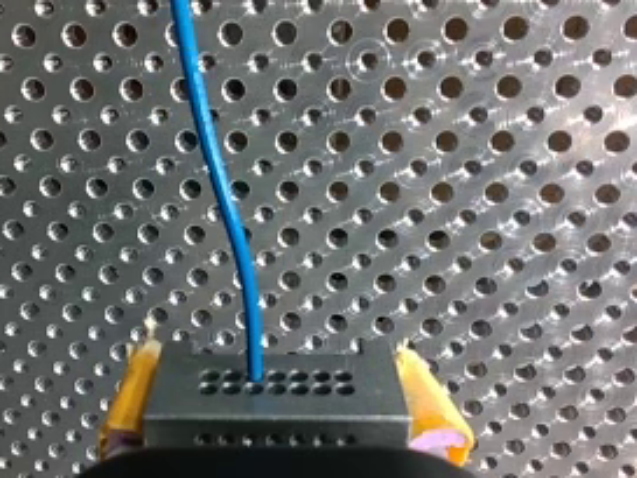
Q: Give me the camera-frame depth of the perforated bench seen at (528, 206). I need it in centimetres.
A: ~27.9 cm.
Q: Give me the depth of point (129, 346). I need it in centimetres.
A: ~31.6 cm.
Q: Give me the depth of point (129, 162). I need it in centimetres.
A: ~28.2 cm.
